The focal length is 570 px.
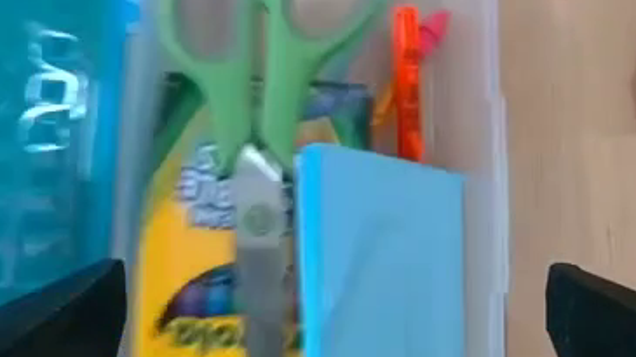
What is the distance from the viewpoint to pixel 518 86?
0.25m

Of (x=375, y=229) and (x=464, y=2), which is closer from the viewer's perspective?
(x=375, y=229)

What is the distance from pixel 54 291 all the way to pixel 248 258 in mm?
91

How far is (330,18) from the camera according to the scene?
235mm

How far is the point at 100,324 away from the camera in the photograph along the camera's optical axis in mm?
91

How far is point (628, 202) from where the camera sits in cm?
24.8

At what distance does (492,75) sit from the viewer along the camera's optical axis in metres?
0.21

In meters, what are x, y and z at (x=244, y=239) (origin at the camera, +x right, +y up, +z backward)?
(-0.023, -0.019, -0.176)

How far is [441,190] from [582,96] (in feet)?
0.32

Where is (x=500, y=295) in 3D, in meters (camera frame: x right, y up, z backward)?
(0.064, -0.041, -0.199)

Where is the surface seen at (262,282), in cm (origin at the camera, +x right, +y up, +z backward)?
(-1.7, -3.3, -17.4)

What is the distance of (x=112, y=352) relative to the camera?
97 mm

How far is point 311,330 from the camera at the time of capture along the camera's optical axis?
166 millimetres

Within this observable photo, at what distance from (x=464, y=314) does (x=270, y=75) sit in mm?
108

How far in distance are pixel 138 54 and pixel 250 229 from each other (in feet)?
0.23

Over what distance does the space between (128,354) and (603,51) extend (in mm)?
236

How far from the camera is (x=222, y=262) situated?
17.6cm

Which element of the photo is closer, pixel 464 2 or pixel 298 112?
pixel 298 112

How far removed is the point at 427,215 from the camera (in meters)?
0.20

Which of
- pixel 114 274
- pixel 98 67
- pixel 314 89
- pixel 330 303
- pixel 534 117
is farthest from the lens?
pixel 534 117

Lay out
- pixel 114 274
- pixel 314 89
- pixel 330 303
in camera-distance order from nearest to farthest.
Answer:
1. pixel 114 274
2. pixel 330 303
3. pixel 314 89

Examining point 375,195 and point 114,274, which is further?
point 375,195

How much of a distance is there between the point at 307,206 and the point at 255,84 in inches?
1.78
